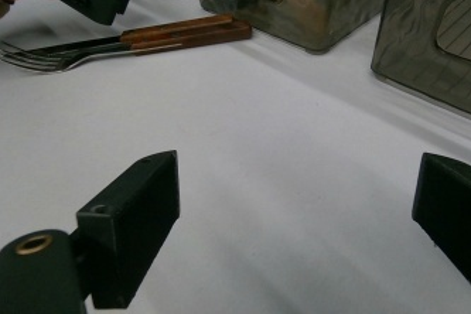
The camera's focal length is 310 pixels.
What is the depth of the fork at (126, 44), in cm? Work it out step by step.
Actual span ≈ 22.0 cm
Opposite edges: (2, 61), (251, 29)
Apparent span = √((251 - 2)² + (61 - 29)²) = 251 px
Distance = focal length × actual span / apparent span = 310 × 22.0 / 251 = 27.2 cm
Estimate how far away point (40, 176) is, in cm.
17.6
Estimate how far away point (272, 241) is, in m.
0.137
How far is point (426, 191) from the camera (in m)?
0.090
